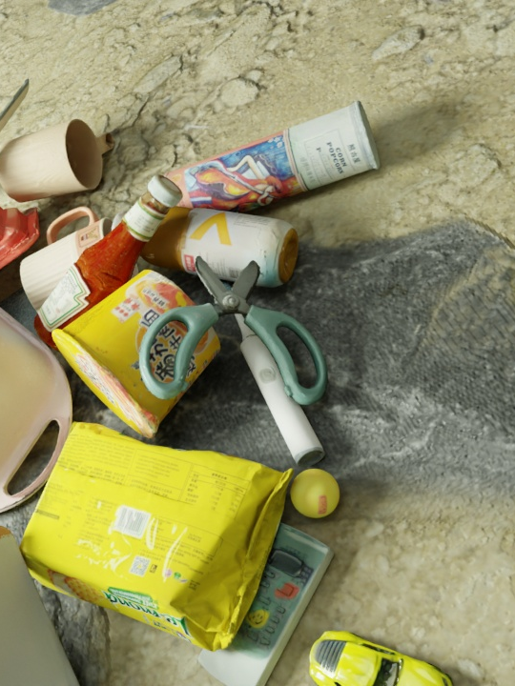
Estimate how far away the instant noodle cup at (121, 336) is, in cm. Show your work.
Endpoints: (56, 329), (154, 436)
Actual size ≈ 13.8 cm
Apparent size = sqrt((154 - 56)^2 + (436 - 329)^2) = 145 px
Focal length ≈ 880 px
Distance = focal length * actual size / apparent size = 880 * 13.8 / 145 = 83.8 cm
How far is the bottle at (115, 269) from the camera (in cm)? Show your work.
Endpoints: (178, 187), (39, 336)
Actual size ≈ 20.2 cm
Apparent size = sqrt((178 - 39)^2 + (336 - 187)^2) = 204 px
Distance = focal length * actual size / apparent size = 880 * 20.2 / 204 = 87.1 cm
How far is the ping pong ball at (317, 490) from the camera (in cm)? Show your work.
Endpoints: (289, 493), (340, 493)
Actual size ≈ 4.2 cm
Apparent size = 340 - 289 = 51 px
Distance = focal length * actual size / apparent size = 880 * 4.2 / 51 = 72.5 cm
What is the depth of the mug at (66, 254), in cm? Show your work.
Endpoints: (107, 218), (29, 302)
Actual size ≈ 12.6 cm
Apparent size = sqrt((107 - 29)^2 + (302 - 218)^2) = 115 px
Distance = focal length * actual size / apparent size = 880 * 12.6 / 115 = 96.4 cm
